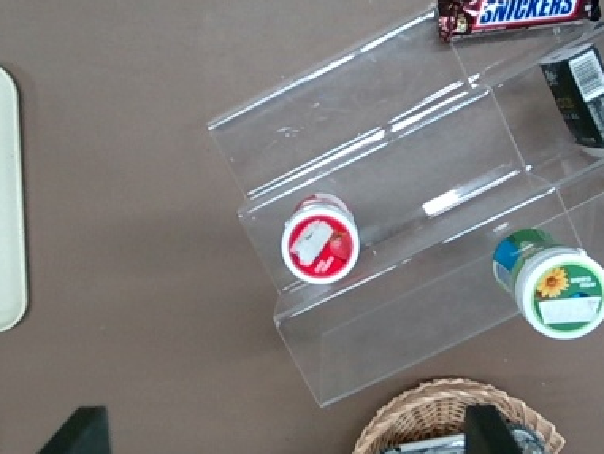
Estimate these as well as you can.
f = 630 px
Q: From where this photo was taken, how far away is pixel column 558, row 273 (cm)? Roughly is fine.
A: ~34 cm
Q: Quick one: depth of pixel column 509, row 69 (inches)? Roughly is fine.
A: ~21 in
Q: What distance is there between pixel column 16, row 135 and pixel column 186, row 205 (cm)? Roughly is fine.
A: ~17 cm
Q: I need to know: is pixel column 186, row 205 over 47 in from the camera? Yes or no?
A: No
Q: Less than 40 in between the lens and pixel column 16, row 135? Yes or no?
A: Yes
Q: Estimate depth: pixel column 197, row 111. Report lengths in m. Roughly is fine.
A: ~0.57 m
